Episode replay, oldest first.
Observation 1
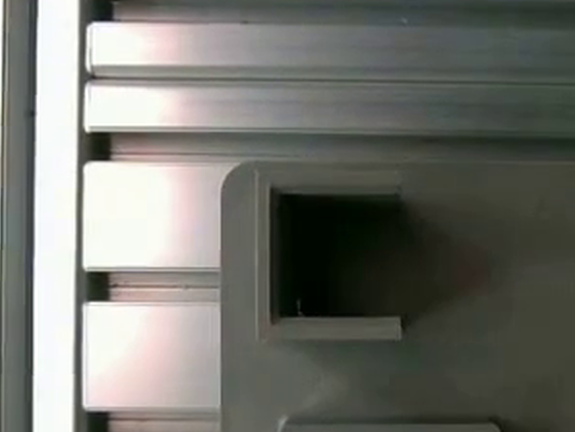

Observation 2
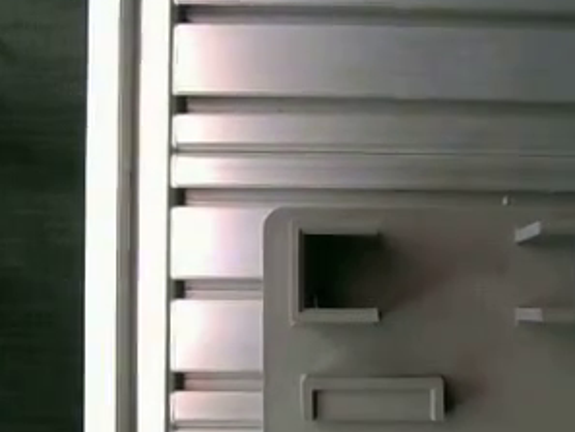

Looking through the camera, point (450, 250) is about 32.1 centimeters away.
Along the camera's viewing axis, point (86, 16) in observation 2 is 125.0 centimeters out.
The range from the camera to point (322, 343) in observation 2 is 32.1 centimeters.
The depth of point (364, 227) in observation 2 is 28.9 centimeters.
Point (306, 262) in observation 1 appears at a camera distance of 21.0 centimeters.
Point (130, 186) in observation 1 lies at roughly 22.6 centimeters from the camera.
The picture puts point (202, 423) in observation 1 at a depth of 21.9 centimeters.
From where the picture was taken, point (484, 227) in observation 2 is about 32.1 centimeters away.
